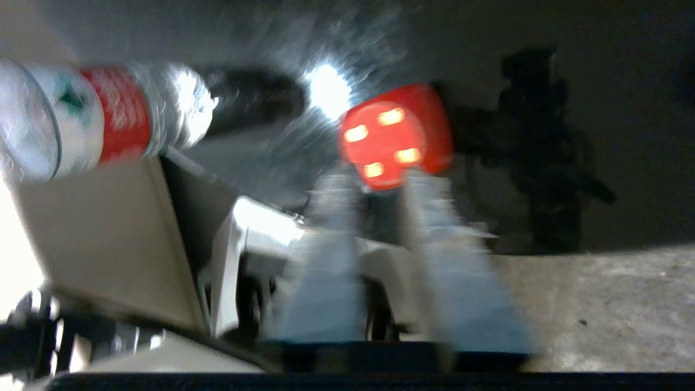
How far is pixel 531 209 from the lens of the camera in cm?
21.6

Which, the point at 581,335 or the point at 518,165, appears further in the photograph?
the point at 581,335

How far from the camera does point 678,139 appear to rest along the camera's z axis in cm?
17.7

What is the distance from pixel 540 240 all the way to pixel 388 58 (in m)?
0.152

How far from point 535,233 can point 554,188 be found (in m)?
0.031

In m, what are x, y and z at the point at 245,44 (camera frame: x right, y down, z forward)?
(-0.082, -0.123, 0.280)

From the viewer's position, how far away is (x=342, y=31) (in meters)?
0.241

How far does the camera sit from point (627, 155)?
0.618 feet

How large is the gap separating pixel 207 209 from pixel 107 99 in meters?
0.787

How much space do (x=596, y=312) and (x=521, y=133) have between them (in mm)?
559

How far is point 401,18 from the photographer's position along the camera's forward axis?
0.733ft

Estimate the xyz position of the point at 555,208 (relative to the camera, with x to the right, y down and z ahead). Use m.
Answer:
(0.126, 0.007, 0.210)

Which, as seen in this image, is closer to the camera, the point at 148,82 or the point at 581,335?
the point at 148,82

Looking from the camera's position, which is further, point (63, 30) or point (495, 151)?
point (63, 30)

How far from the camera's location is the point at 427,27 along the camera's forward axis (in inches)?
8.58

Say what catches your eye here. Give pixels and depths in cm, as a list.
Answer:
- red die (397,134): 19.6 cm

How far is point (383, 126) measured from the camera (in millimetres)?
198

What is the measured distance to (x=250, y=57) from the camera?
0.920ft
